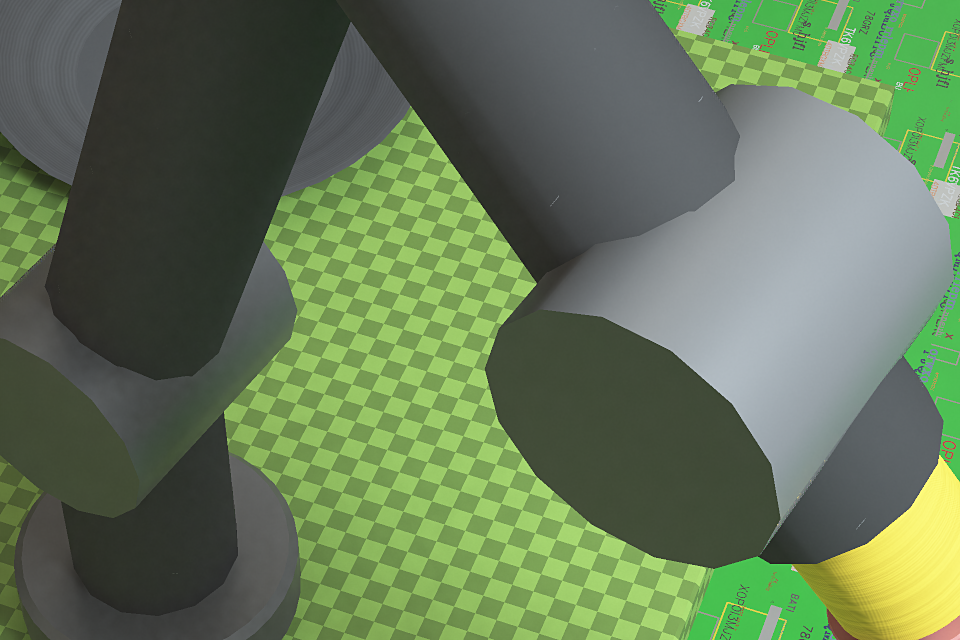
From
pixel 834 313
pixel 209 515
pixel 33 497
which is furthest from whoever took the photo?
pixel 33 497

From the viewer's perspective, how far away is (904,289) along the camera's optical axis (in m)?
0.78

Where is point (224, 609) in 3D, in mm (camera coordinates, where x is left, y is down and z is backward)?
(114, 129, -1200)

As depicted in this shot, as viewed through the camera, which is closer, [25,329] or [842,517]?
[842,517]

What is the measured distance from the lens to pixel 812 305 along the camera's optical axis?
751mm

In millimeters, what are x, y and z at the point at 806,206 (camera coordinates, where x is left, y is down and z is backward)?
(-93, -32, -764)

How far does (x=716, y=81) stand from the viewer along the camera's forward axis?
146.6 centimetres

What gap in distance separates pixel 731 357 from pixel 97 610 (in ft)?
1.76

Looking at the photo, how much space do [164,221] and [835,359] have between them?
297mm

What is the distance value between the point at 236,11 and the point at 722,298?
7.95 inches

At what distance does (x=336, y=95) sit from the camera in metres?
1.45

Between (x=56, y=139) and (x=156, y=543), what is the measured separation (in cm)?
33.3

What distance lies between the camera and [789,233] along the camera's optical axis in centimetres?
75.8

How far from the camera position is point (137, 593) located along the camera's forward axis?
1186mm

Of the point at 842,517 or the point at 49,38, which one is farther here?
the point at 49,38

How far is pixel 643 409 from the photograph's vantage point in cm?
75.3

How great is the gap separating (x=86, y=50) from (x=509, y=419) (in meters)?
0.74

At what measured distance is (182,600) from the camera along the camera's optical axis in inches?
47.05

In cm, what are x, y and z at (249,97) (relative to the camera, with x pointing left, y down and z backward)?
(7.6, -7.4, -89.0)

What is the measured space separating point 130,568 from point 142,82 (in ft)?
1.08

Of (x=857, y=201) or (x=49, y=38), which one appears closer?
(x=857, y=201)

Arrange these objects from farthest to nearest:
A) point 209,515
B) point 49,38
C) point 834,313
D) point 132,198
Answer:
point 49,38 > point 209,515 > point 132,198 > point 834,313

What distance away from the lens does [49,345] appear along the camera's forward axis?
3.435 ft
